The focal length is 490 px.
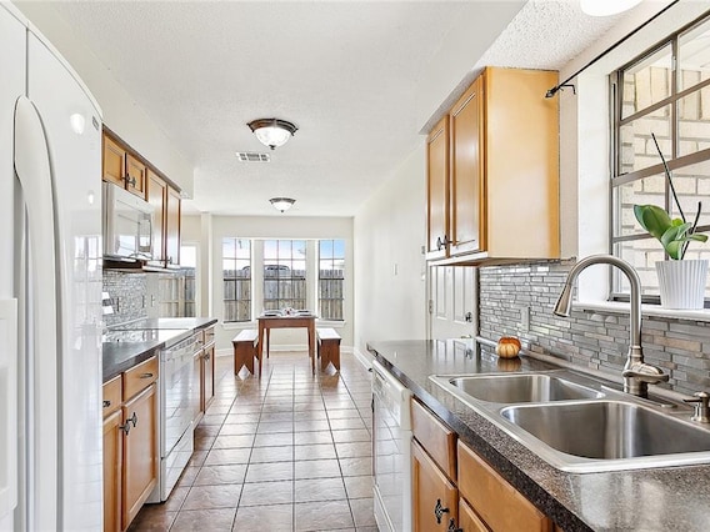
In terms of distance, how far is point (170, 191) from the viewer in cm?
417

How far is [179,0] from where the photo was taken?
1.97m

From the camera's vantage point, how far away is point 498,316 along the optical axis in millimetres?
2592

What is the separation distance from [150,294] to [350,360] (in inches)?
147

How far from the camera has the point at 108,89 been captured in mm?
2606

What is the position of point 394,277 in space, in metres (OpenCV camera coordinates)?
(0.43, 0.13, 5.33)

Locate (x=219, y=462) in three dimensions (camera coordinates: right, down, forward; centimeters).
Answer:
(-93, 135, 337)

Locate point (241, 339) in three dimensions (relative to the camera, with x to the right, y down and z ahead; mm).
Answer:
(-1501, 973, 6542)

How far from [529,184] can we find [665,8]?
723 mm

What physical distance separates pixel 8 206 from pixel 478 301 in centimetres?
243

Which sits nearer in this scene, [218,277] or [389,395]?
[389,395]

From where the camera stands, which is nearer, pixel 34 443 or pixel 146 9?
pixel 34 443

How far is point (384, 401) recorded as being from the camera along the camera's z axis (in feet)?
7.01

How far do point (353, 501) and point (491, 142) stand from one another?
2080mm

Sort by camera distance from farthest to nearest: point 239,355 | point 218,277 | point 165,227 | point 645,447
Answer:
point 218,277, point 239,355, point 165,227, point 645,447

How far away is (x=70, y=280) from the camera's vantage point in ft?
3.10

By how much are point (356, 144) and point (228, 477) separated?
8.63ft

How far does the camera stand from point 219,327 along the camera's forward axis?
831 centimetres

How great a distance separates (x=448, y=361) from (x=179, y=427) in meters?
1.94

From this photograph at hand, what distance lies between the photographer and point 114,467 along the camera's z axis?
6.99 feet

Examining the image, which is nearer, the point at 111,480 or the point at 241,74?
the point at 111,480

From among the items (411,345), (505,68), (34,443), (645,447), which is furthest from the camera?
(411,345)

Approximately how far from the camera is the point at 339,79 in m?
2.69
